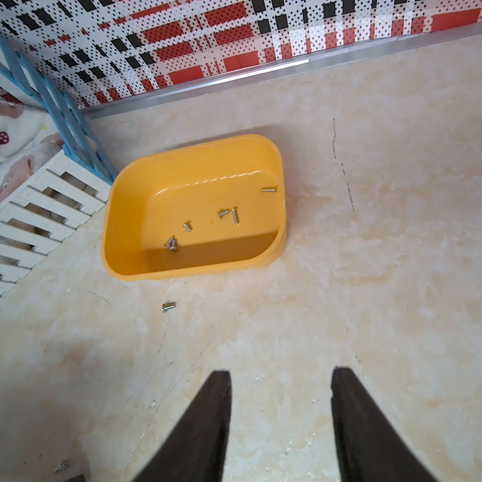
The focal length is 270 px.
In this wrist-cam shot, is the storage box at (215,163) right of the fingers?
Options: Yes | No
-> No
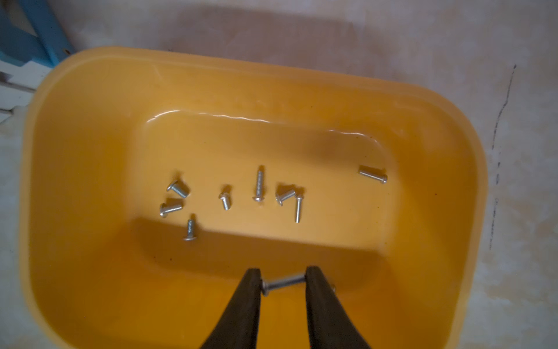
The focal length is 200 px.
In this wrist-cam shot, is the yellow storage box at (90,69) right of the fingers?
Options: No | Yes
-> No
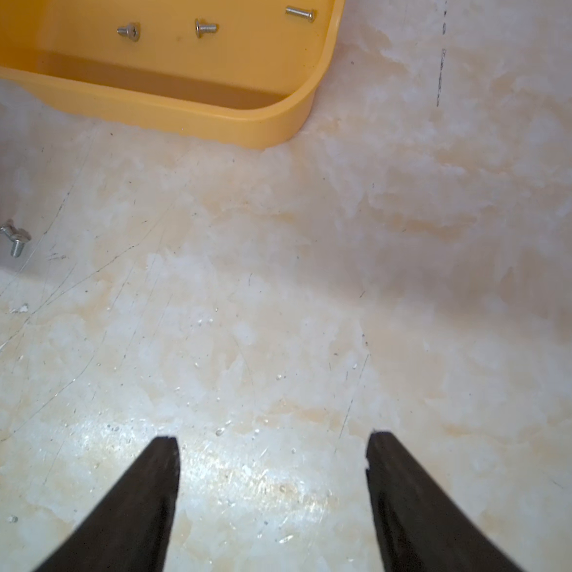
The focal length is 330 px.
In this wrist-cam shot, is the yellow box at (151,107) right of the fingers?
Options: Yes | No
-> No
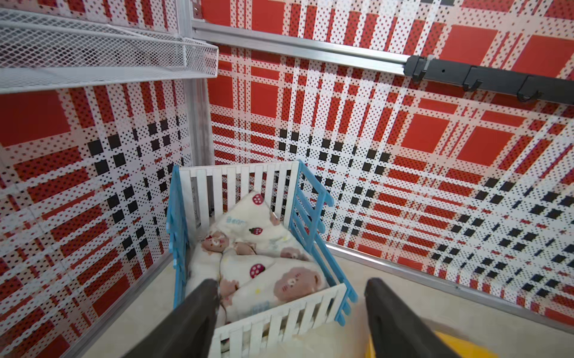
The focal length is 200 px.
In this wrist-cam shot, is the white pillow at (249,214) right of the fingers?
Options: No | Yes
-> No
